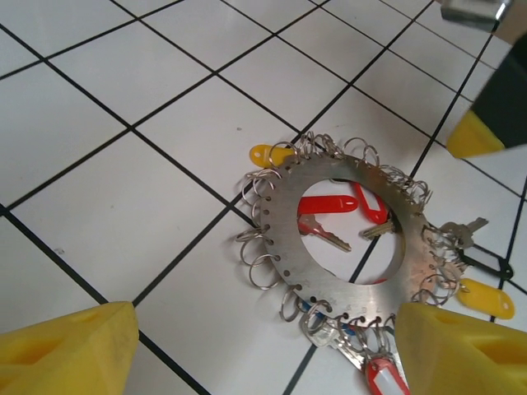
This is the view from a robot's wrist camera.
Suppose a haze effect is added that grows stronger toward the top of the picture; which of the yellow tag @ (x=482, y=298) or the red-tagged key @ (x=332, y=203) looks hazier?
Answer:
The red-tagged key.
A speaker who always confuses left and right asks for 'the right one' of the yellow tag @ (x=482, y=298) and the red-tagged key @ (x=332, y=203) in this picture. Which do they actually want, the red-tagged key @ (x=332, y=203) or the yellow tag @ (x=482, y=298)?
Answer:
The red-tagged key.
